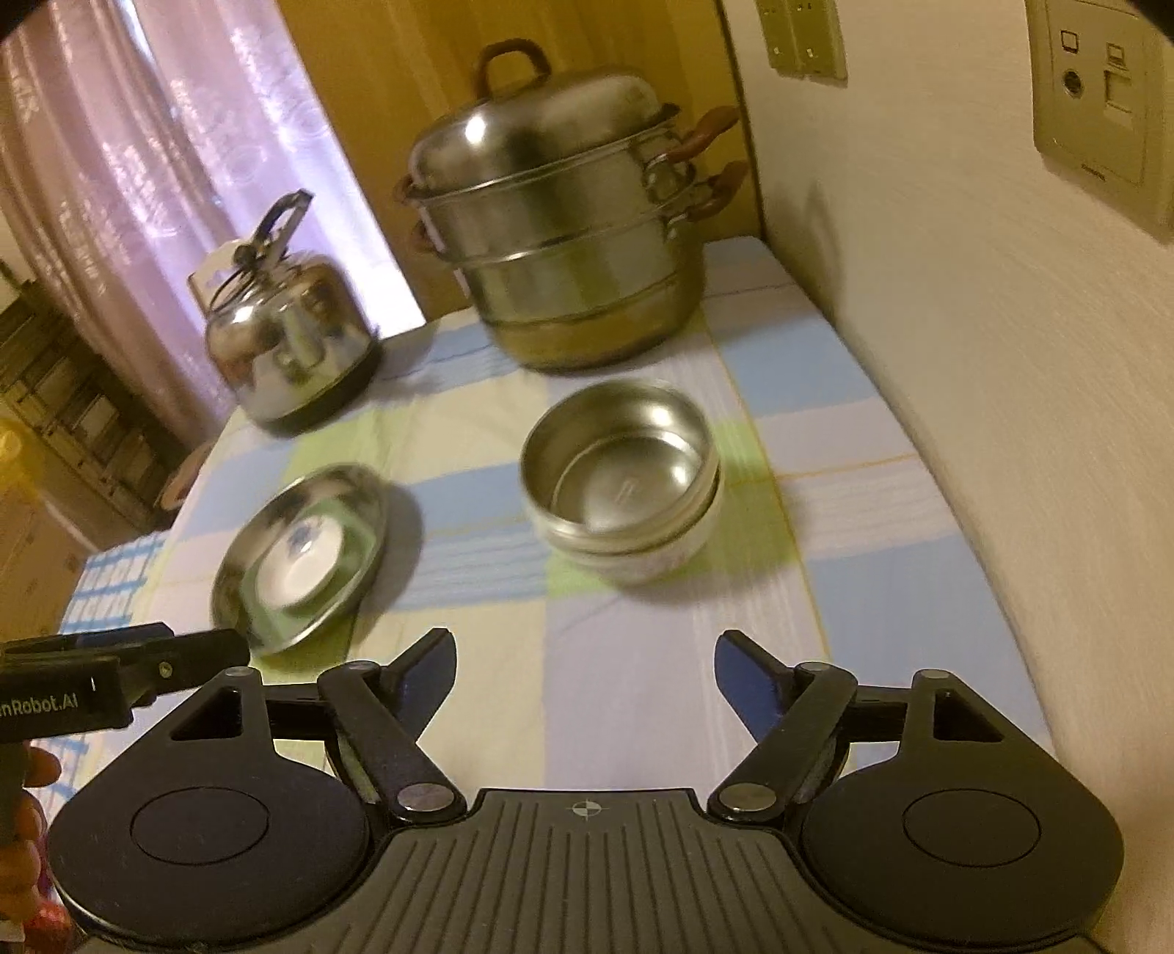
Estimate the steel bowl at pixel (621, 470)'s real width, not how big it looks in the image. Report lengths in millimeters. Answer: 117 millimeters
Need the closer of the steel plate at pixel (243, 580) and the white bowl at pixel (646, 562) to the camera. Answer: the white bowl
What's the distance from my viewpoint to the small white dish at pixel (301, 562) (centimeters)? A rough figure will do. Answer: 47 centimeters
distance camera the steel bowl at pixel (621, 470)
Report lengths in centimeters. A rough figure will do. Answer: 37 centimeters
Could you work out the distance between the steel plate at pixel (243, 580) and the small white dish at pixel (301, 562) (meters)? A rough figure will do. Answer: 0.07 meters
